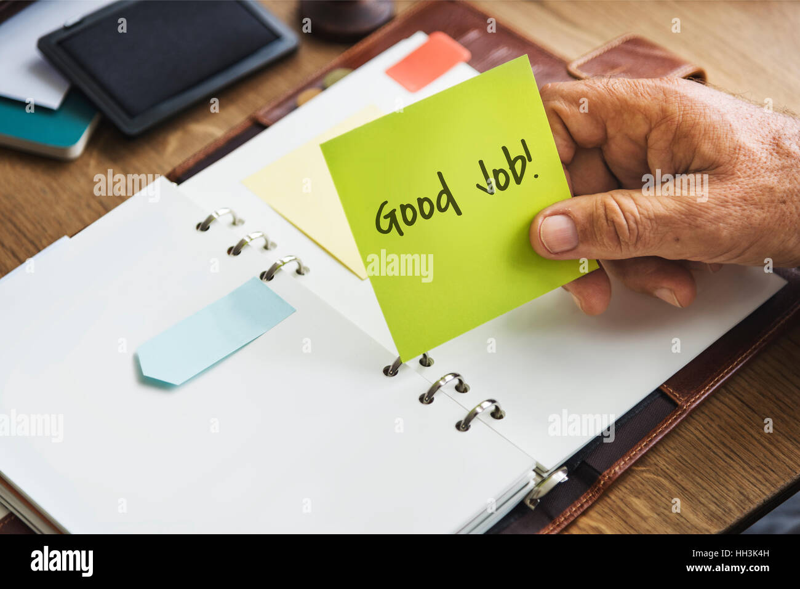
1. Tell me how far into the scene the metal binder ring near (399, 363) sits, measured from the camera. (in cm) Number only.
40.9
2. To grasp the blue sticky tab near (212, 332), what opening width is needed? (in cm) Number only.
2.0
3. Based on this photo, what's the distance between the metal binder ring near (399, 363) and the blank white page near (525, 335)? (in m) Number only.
0.057
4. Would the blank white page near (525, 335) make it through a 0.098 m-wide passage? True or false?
False
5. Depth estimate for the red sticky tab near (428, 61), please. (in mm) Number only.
530
